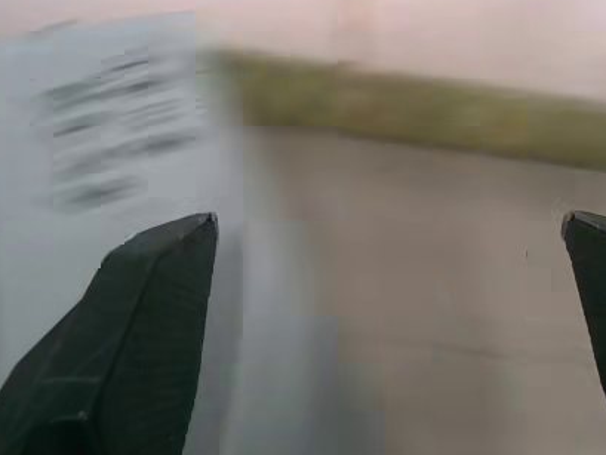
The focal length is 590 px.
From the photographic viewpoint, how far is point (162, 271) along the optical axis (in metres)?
0.077

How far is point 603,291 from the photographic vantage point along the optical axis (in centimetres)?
8.8

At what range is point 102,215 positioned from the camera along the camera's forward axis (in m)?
0.129

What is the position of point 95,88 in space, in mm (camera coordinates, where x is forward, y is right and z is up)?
(158, -55, 38)

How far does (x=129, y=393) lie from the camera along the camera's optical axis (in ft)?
0.217

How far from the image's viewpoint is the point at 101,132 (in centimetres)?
14.6

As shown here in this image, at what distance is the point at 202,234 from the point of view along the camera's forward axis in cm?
9.6

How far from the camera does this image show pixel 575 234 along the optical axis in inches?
3.89

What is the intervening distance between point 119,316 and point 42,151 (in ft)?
0.291

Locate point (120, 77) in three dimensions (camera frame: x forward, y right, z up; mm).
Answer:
(161, -50, 41)

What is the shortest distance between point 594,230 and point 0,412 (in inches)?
3.34

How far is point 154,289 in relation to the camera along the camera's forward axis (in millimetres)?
74

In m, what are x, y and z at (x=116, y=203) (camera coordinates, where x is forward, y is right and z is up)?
(0.131, -0.041, 0.005)

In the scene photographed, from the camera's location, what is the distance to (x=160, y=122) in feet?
0.488

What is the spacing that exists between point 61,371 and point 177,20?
5.66 inches
